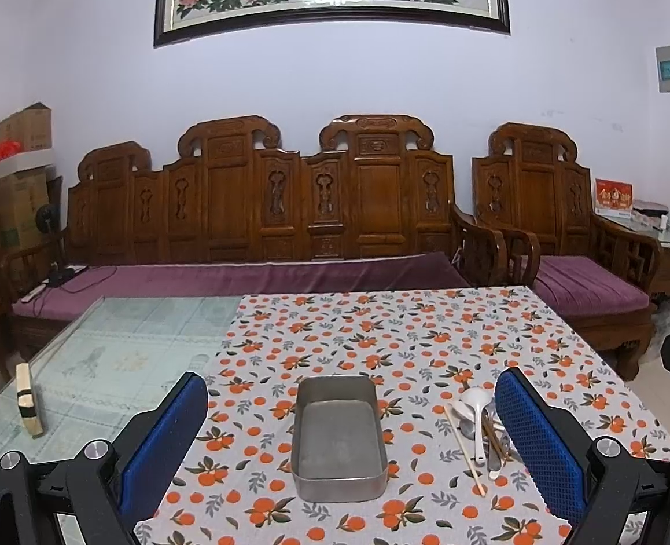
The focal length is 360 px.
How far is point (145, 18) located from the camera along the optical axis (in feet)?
4.433

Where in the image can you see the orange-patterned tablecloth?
(398, 331)

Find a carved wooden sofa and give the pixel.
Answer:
(265,227)

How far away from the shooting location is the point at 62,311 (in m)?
1.126

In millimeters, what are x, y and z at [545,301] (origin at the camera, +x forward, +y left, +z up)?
(1074, -724, -100)

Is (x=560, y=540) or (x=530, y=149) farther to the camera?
(x=530, y=149)

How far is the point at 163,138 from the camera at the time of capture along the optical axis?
1.587m

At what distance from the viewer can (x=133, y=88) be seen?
4.902 ft

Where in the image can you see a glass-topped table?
(121, 354)

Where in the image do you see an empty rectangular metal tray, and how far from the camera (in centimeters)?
(341, 438), 49.5 centimeters

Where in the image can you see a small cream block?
[29,401]

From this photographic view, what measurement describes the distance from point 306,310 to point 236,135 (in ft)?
3.486

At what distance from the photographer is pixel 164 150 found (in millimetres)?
1608

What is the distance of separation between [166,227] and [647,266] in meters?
2.242

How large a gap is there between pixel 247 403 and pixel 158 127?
1.584 metres

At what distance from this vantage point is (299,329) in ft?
2.672

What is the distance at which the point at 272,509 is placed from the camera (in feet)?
1.238

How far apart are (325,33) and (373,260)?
3.612 feet

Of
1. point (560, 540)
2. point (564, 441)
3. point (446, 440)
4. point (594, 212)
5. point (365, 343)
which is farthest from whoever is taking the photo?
point (594, 212)

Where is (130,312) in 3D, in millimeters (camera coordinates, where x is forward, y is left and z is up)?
(908, 595, -115)

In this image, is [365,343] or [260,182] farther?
[260,182]

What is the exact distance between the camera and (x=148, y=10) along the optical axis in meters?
1.334
